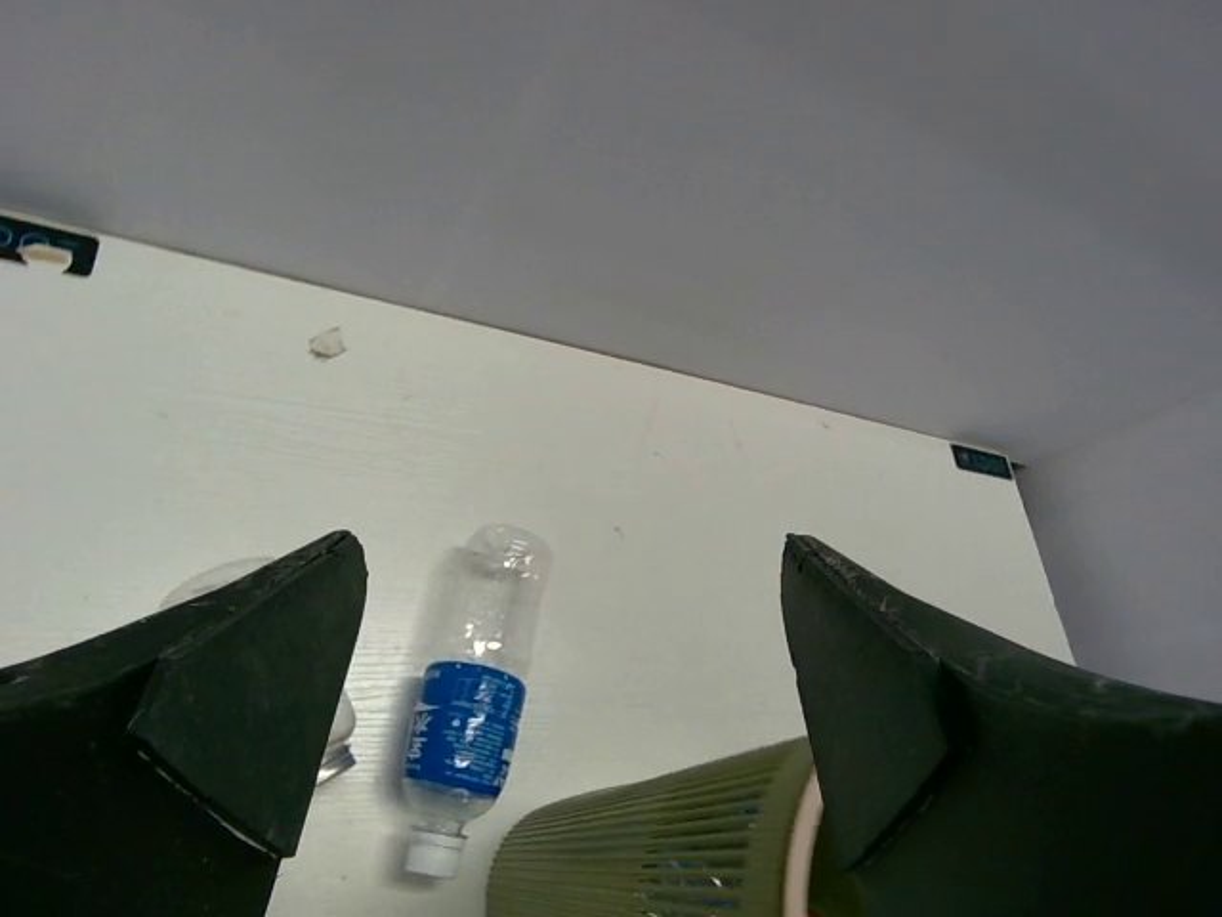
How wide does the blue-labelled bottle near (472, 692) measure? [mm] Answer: 61 millimeters
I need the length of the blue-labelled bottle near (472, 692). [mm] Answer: 236 millimeters
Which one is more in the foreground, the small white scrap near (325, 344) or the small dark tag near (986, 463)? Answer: The small white scrap
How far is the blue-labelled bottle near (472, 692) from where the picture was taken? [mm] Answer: 441 millimeters
